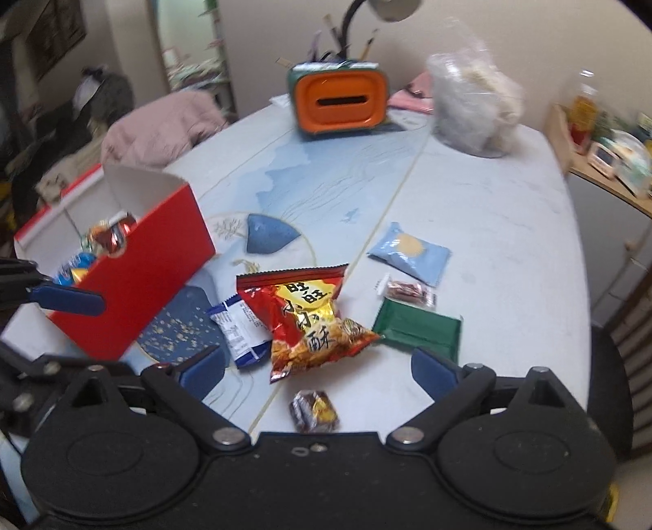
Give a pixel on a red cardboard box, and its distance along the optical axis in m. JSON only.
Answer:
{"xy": [135, 281], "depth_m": 0.277}

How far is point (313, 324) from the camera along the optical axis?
0.747ft

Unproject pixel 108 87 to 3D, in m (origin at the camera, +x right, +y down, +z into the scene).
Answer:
(-1.364, -1.225, 1.300)

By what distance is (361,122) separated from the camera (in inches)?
21.91

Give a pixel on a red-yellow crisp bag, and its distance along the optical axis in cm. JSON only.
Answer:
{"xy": [310, 318], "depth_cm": 23.0}

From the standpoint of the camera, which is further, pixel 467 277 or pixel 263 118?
pixel 263 118

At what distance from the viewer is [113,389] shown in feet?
0.216

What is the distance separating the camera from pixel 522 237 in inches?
14.26

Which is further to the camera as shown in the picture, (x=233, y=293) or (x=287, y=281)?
(x=233, y=293)

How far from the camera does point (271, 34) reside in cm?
87.2

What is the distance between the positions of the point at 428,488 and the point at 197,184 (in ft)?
1.828

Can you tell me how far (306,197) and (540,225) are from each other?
37.0 cm

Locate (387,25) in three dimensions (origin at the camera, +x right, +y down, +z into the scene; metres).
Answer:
(0.213, -0.795, 0.695)

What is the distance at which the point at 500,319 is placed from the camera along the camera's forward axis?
28.4 cm

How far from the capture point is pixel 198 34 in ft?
8.338

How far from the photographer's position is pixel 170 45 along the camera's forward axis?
2876 mm

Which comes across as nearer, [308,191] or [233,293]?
[233,293]

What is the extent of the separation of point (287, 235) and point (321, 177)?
5.68 inches

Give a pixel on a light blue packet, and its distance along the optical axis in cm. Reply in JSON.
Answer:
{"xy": [410, 253], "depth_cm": 33.6}

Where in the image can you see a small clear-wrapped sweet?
(408, 292)

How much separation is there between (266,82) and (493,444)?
4.373 feet

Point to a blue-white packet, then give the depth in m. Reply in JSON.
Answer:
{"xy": [236, 326], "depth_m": 0.285}

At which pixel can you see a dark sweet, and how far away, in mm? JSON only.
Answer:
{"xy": [315, 412], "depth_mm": 219}
